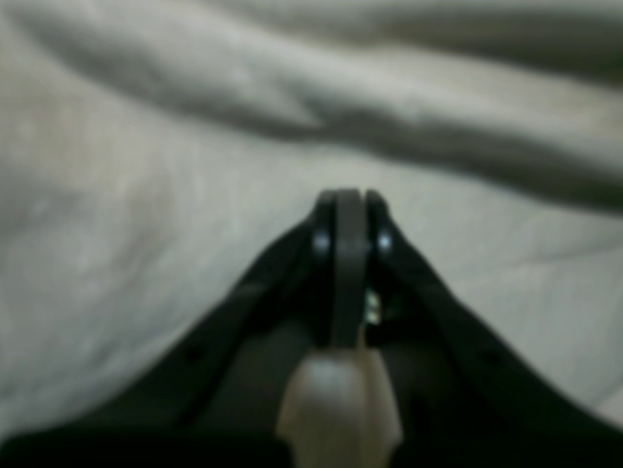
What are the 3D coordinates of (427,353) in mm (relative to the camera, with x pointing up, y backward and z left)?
(-23, -70, -22)

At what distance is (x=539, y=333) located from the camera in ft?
0.469

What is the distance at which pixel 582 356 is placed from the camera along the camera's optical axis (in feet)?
0.479

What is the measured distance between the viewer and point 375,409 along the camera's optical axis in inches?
5.07

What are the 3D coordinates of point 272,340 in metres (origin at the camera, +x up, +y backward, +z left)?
(-0.022, -0.079, 0.008)

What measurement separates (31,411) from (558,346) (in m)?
0.188

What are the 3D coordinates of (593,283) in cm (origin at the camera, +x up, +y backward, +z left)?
(-2.1, -14.7, -11.9)

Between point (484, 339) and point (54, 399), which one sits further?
point (54, 399)

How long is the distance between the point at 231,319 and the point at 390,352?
0.040 m

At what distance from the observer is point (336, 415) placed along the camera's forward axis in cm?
12.8

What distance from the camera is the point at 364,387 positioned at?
12.7cm

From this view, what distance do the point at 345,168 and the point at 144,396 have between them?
95mm

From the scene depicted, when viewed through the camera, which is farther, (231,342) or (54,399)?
(54,399)

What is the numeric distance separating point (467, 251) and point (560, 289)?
0.044m

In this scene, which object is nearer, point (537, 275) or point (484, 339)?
point (484, 339)

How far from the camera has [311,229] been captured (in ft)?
0.320

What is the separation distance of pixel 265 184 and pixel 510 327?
0.109 meters

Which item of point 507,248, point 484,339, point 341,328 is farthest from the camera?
point 507,248

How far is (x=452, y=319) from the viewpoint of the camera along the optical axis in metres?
0.069

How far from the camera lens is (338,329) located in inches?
3.97

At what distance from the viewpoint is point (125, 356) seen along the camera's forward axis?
0.122 meters

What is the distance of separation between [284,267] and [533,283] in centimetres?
11.2

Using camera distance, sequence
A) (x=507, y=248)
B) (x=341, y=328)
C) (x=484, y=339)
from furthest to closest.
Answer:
(x=507, y=248)
(x=341, y=328)
(x=484, y=339)
